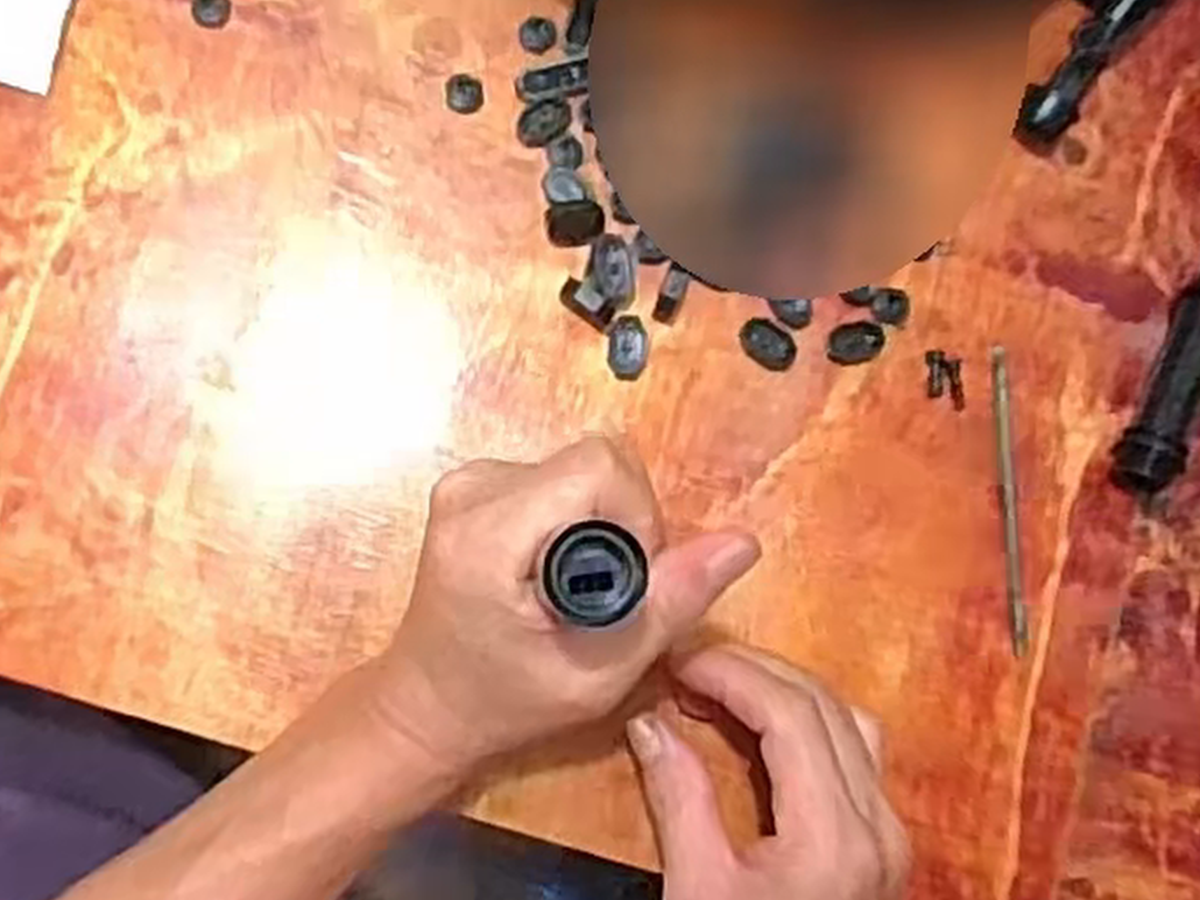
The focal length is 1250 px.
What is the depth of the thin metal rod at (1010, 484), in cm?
46.7
